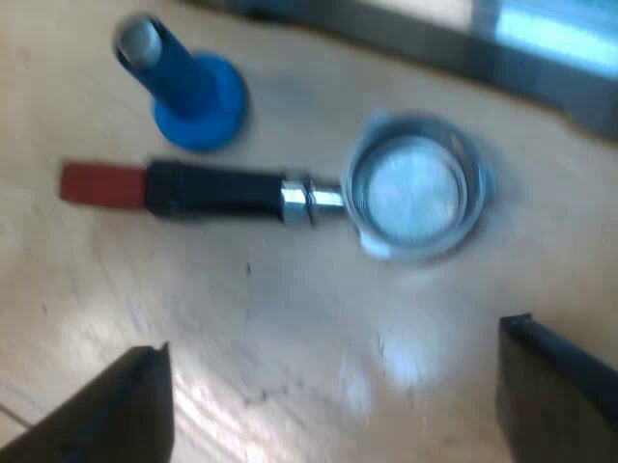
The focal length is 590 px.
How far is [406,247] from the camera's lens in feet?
0.830

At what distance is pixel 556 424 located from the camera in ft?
0.296

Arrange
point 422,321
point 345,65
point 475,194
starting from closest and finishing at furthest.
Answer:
point 475,194 < point 422,321 < point 345,65

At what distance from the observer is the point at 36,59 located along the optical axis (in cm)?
34.2

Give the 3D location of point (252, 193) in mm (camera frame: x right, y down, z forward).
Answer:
(-31, -23, 278)

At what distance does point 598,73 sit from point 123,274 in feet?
0.793

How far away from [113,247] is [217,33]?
0.128 meters

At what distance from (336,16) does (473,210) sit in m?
0.110

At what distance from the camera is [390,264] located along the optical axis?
0.281m

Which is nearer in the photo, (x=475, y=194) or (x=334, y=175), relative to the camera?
(x=475, y=194)

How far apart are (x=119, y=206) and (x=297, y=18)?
0.418 ft

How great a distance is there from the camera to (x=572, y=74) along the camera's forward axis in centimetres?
24.7

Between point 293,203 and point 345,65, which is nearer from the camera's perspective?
point 293,203

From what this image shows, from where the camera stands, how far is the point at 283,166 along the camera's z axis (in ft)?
0.986

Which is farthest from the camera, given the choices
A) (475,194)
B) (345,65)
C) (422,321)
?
(345,65)

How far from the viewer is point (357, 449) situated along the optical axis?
10.64 inches

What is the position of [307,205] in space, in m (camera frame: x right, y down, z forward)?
(-0.005, -0.017, 0.275)

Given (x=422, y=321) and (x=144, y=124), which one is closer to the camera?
(x=422, y=321)

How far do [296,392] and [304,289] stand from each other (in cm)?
4.9

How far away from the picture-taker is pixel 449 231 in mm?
246

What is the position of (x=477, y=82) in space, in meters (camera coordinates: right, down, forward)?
(0.076, -0.076, 0.284)

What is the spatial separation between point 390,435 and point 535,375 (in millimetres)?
183

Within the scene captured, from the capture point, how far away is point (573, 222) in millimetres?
266
